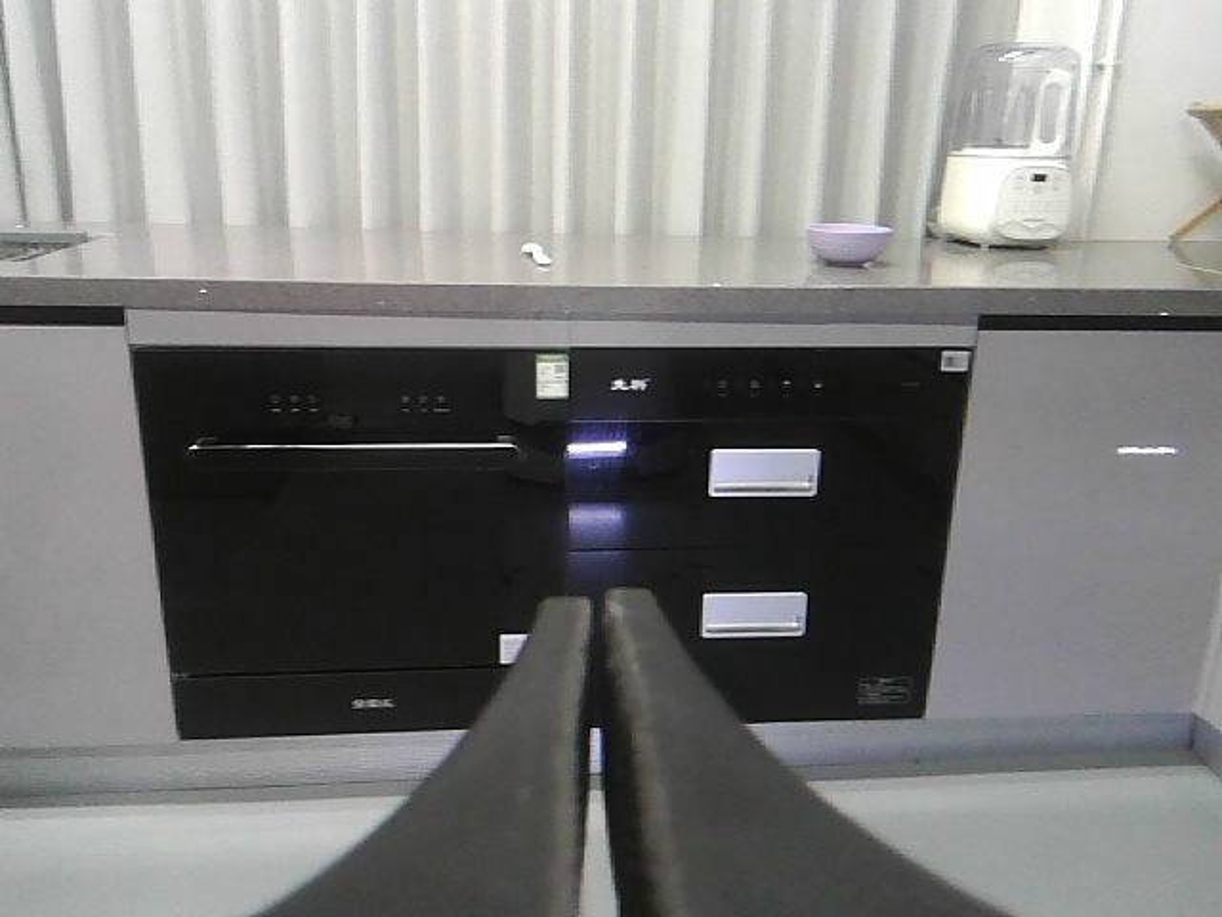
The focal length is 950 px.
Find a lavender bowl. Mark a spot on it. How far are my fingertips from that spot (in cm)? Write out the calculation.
Where the fingertips would meet: pixel (590, 658), depth ≈ 12.0 cm
Lavender bowl: pixel (852, 243), depth ≈ 146.3 cm
Forward = object depth - fingertip depth = 146.3 - 12.0 = 134.3 cm
Right of the fingertips ≈ 40.6 cm
Down from the fingertips ≈ -30.4 cm
Total distance = √(forward² + right² + down²) = √(134.3² + 40.6² + (-30.4)²) = 143.6 cm
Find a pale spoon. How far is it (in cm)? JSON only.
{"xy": [537, 251], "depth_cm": 153.0}
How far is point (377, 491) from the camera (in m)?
1.355
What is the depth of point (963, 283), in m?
1.356
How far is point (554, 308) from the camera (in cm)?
129.4
